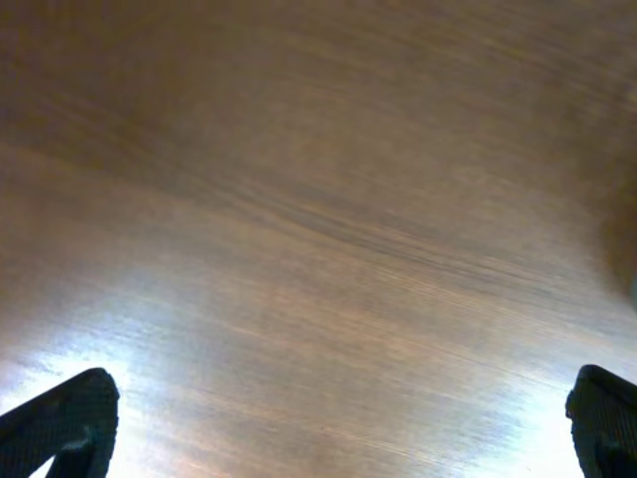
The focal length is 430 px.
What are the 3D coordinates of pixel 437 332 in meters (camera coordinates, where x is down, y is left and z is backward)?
(0.083, -0.105, -0.372)

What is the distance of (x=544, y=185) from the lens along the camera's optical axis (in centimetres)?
33.8

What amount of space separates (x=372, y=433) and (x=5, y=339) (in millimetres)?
353

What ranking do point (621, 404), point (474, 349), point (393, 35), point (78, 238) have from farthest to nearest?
1. point (78, 238)
2. point (474, 349)
3. point (393, 35)
4. point (621, 404)

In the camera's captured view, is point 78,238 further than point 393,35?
Yes

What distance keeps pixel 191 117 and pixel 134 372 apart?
239 millimetres

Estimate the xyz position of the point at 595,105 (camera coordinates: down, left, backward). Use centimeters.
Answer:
(-10.7, -22.1, -32.3)

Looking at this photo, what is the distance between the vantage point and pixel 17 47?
38.0cm

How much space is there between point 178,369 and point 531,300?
324 mm

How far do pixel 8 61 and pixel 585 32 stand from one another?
47.0cm

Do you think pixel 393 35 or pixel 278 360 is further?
pixel 278 360

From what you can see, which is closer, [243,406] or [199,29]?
[199,29]

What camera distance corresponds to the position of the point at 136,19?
1.190 ft

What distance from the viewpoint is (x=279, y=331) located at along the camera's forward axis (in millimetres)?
391

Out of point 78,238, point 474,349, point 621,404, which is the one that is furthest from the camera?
point 78,238

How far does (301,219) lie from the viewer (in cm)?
37.1

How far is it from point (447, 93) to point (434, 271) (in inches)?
5.79

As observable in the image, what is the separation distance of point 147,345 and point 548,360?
363mm

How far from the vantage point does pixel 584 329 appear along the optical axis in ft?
1.160

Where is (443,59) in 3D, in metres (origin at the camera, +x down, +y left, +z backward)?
(-0.143, -0.100, -0.334)

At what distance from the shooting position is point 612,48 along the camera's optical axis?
0.314m

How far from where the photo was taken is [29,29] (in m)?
0.376

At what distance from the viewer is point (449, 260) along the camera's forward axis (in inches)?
14.16
